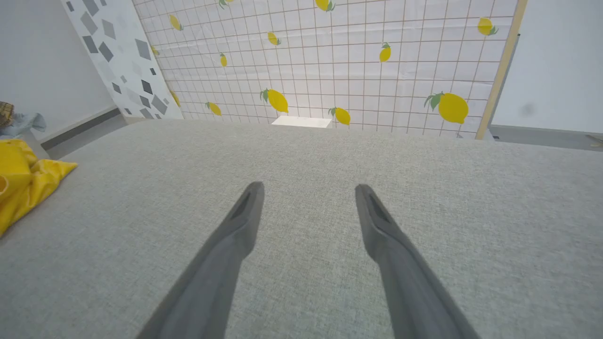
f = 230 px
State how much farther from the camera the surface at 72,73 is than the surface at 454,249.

129.8 cm

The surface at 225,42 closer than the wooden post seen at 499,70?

No

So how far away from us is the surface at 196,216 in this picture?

20.0 cm

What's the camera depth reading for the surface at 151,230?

19.2 cm

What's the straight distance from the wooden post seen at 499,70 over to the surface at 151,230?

79.9 cm

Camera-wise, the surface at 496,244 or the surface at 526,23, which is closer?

The surface at 496,244

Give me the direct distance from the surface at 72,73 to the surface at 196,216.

197.8 cm

